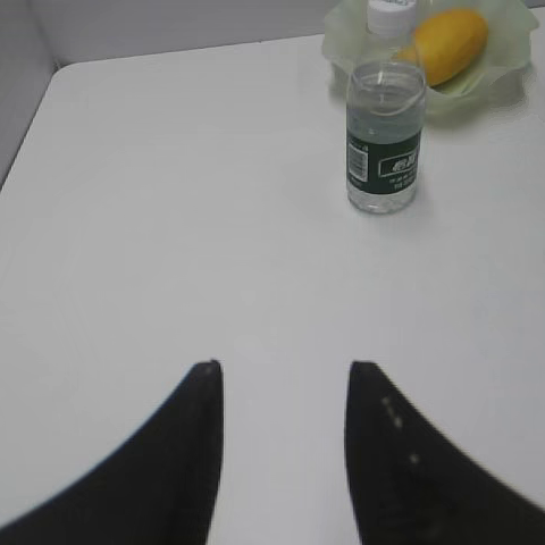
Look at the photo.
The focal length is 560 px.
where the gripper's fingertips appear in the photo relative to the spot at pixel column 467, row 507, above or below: Above.
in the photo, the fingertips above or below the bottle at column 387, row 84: Below.
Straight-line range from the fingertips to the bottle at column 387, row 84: 32.3 cm.
